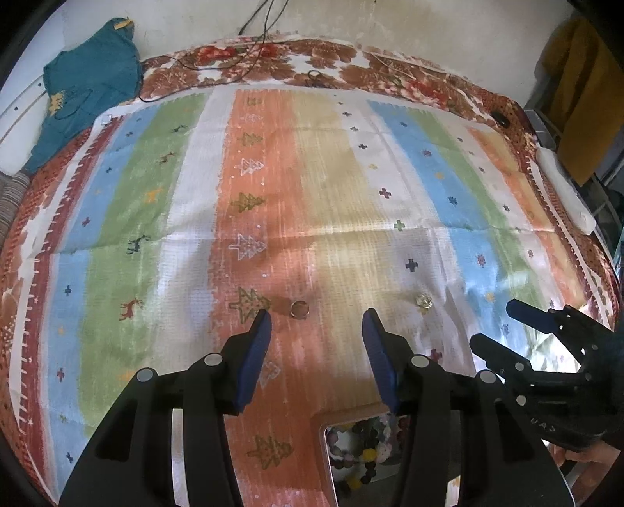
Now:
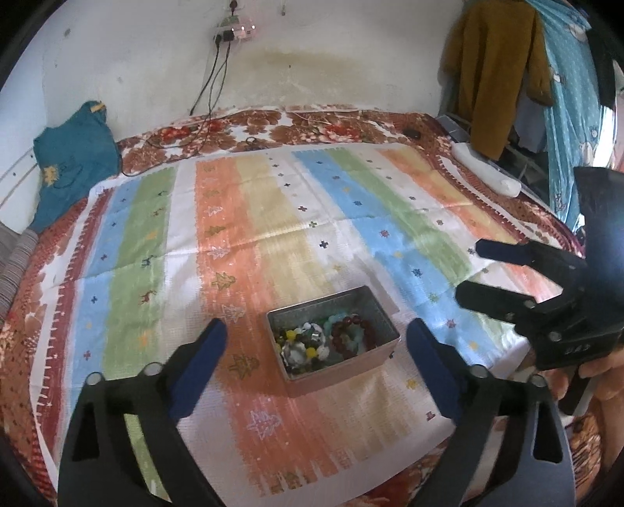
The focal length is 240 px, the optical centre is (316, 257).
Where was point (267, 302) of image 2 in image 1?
[316, 358]
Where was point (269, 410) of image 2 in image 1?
[294, 503]
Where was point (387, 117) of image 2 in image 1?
[476, 91]
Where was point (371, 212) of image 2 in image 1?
[467, 219]
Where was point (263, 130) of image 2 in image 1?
[332, 65]
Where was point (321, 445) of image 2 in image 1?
out of view
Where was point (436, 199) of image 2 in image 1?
[527, 217]
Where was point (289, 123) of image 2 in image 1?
[366, 65]
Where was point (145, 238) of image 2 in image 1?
[141, 201]
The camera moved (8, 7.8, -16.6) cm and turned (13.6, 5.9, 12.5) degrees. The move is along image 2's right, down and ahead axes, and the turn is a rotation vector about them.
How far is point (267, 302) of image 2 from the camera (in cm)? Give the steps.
Match in image 1: (316, 358)
Lens distortion: too large to triangulate
Depth by eye ~ 35.6 cm
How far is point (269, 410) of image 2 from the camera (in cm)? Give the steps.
Match in image 1: (294, 503)
Lens distortion: too large to triangulate
Depth by eye ~ 24.0 cm
